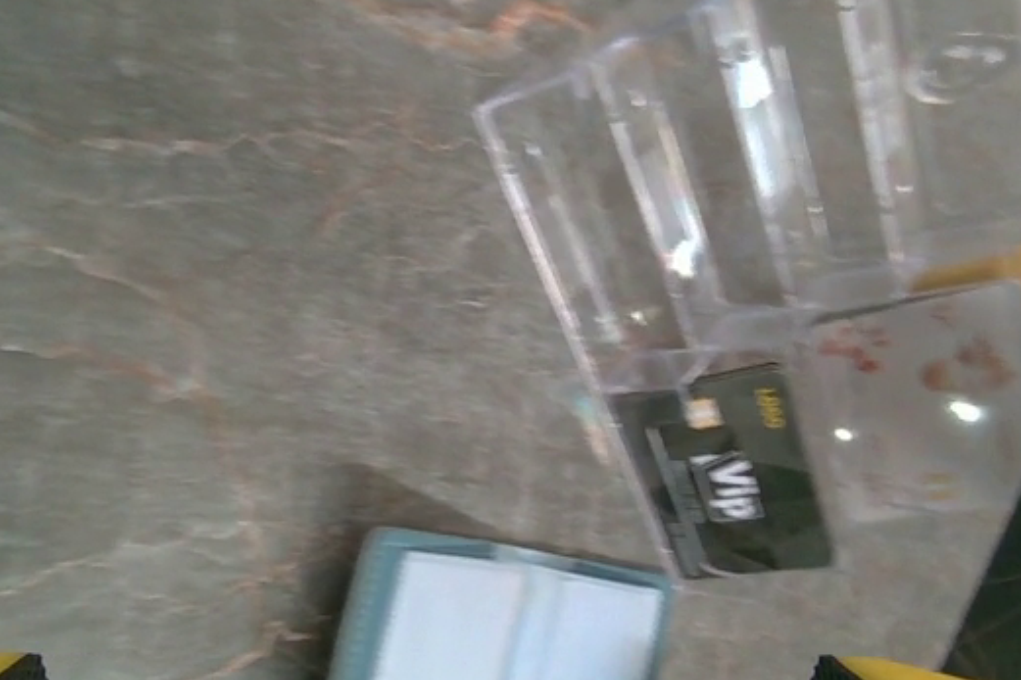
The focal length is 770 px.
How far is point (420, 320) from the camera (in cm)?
21.3
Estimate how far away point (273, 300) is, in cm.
18.6
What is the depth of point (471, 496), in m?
0.230
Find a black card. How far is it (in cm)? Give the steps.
Pixel: (729, 479)
Endpoints: (653, 500), (803, 457)
Span in pixels = √((803 - 653)² + (500 - 457)²) = 156 px
True span ≈ 5.2 cm
Distance from the camera = focal length × true span / span in pixels = 770 × 5.2 / 156 = 25.7 cm
